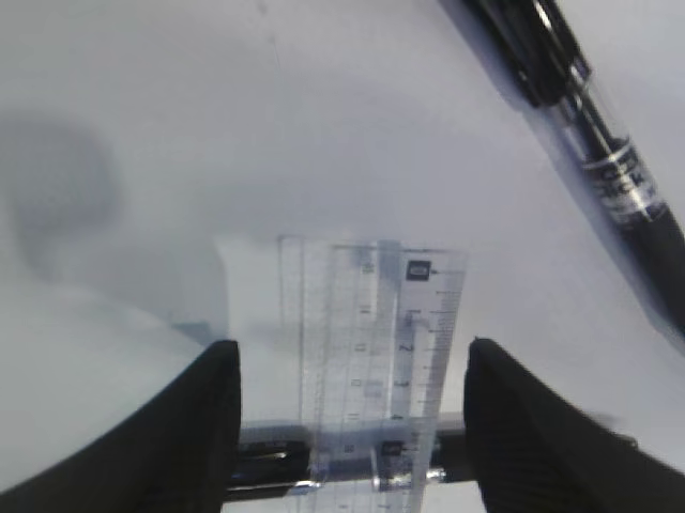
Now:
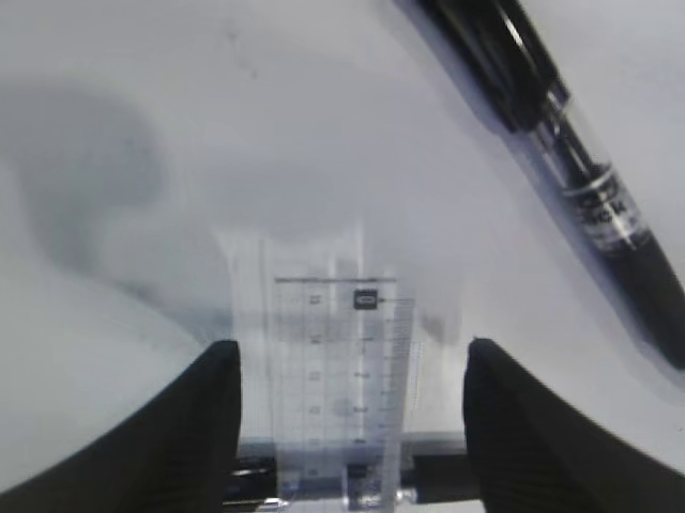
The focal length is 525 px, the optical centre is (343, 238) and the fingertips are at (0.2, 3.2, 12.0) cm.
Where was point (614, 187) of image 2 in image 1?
[633, 159]
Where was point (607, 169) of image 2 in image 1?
[625, 143]
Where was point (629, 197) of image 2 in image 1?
[646, 170]
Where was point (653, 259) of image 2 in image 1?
[668, 231]
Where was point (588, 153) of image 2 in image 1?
[607, 127]
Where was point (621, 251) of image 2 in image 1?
[638, 223]
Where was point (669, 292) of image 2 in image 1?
[683, 263]
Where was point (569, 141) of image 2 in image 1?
[590, 115]
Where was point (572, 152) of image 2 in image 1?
[592, 125]
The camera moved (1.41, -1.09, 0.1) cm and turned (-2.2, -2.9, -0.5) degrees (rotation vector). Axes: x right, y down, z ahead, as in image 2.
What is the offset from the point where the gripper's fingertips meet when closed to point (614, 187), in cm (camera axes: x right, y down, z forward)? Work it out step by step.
Match in image 1: (633, 159)
Lens distortion: small
Without the rotation = (633, 159) rotated by (2.2, 2.9, 0.5) degrees = (672, 138)
Disparity in x = 672 - 614 = 58 px
Pixels from centre = 672 - 343 = 329 px
Depth = (focal length · move right - pixels from centre · move ahead) / disparity = (525 · 1.41 - 329 · 0.1) / 58 = (740.25 - 32.9) / 58 = 707.35 / 58 = 12.2 cm
Right of the camera = (x - centre x) · depth / focal length = (614 - 343) · 12.2 / 525 = 6.3 cm
Down from the camera = (y - centre y) · depth / focal length = (187 - 238) · 12.2 / 525 = -1.2 cm
From the fingertips = (right, down, depth) - fingertips = (6.3, -1.2, 12.2) - (0.2, 3.2, 12.0) = (6.1, -4.4, 0.2) cm
Between the fingers? no
